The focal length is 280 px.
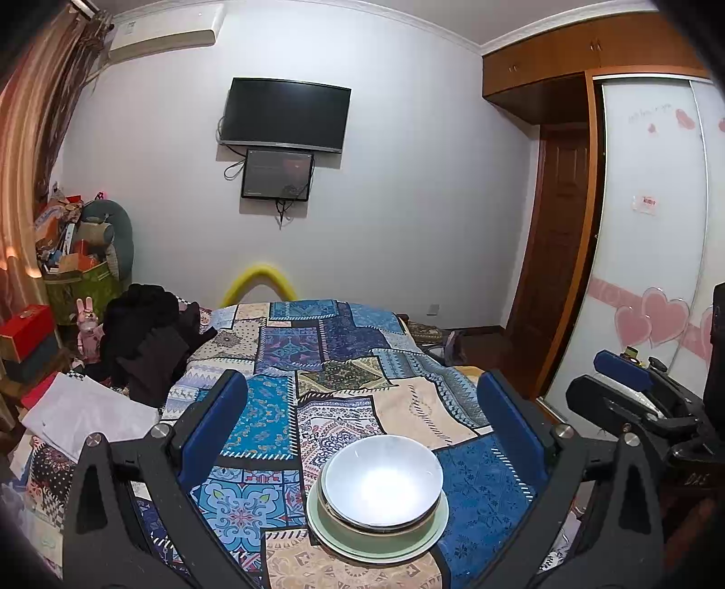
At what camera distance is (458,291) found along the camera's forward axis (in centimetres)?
211.9

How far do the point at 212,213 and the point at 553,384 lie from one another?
2.177 metres

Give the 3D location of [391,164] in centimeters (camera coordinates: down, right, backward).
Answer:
(-81.5, 18.0, -163.7)

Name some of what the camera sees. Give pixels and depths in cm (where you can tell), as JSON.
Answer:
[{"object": "television", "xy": [284, 116], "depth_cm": 129.2}, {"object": "smaller screen", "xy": [277, 174], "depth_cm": 139.6}, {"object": "patchwork bedspread", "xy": [316, 358], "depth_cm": 78.4}, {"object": "bowl", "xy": [383, 479], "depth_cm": 31.0}, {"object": "plate", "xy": [378, 541]}, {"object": "wardrobe", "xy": [652, 226]}]

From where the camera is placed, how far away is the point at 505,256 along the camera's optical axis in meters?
2.164

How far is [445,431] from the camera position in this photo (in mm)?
485

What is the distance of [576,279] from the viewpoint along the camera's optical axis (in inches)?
43.09

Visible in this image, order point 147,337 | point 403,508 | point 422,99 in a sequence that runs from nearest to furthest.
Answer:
1. point 403,508
2. point 147,337
3. point 422,99

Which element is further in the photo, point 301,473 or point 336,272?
point 336,272

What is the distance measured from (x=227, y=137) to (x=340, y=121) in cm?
65.2

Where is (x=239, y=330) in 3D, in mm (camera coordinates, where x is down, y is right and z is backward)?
(129, -415, -865)

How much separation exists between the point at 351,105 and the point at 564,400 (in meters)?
2.105

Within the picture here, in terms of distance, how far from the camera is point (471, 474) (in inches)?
14.66

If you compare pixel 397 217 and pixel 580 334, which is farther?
pixel 397 217

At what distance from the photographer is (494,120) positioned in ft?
5.675

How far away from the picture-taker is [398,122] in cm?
155.0

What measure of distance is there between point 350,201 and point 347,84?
78.5cm

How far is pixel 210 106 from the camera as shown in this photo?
1183mm
